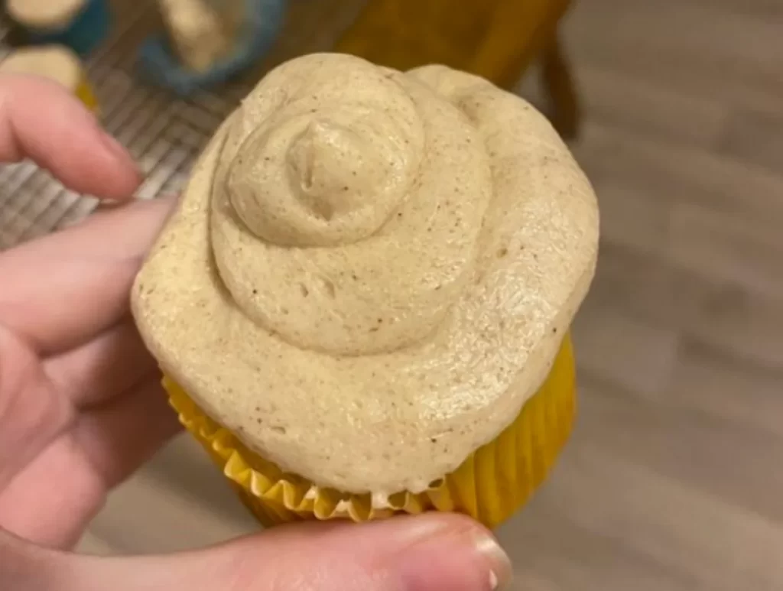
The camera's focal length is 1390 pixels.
Operator: The pleated paper liner at (455, 492) and the point at (10, 290): which is further from the camera?
Robot: the point at (10, 290)
Operator: In terms of distance to the camera, which is greater: the point at (45, 433) or the cupcake at (374, 293)?
Robot: the point at (45, 433)
Operator: From the camera, how far is the point at (385, 475)? Report lengths in inches. No need to be exact. Spell it out.
Robot: eight inches
Operator: Based on this photo, what's the distance between the point at (10, 290) and the pleated paper liner at (455, 492)? Report lengths in inches. No need to be exact. Spell it out.
Robot: four inches
Operator: Let me check the distance from the cupcake at (374, 293) to the point at (385, 475). Report lengths in inches. No need to be exact. Spell it out.
Robot: one inch
Operator: How much distance separates the camera from the point at (298, 290)? Report lengths in inches. No need to be exact. Spell it out.
Robot: eight inches
